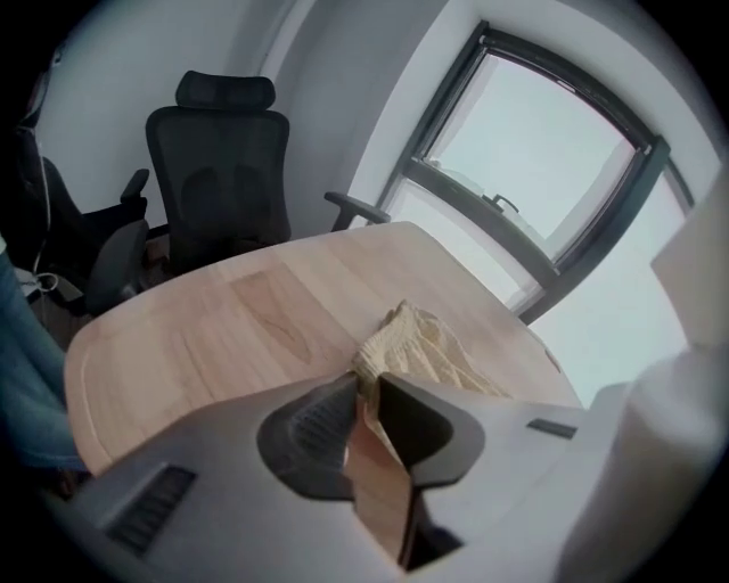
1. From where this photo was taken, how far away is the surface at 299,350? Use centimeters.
15.2 cm
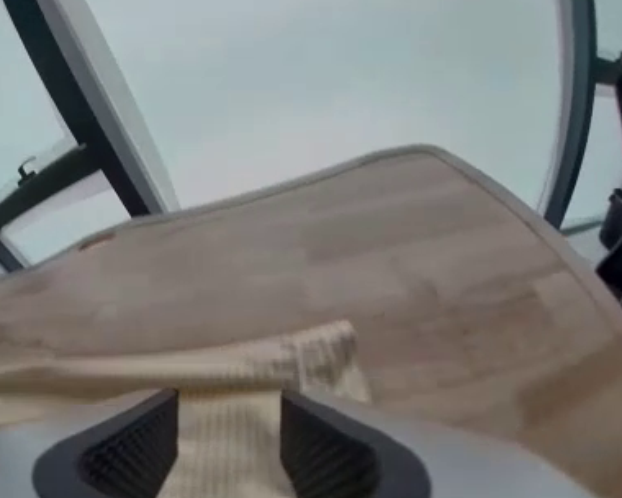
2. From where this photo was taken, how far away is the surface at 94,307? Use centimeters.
23.7 cm
